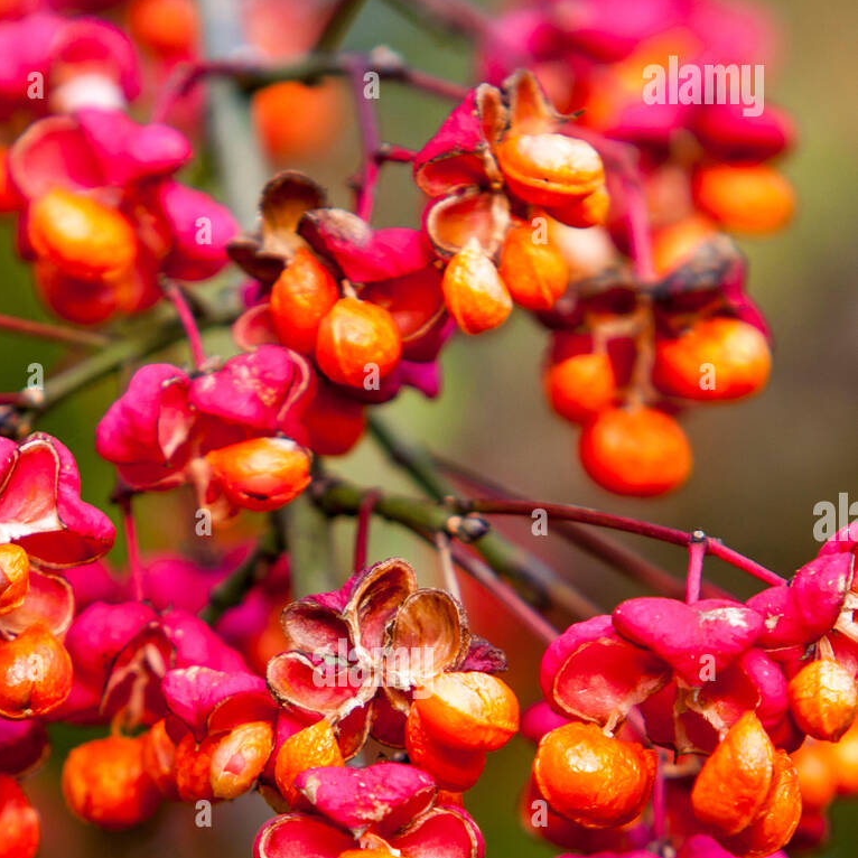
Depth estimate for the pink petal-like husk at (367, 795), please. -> 0.15m
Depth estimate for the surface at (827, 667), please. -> 0.15m
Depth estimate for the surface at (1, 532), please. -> 0.16m
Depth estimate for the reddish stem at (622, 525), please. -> 0.15m
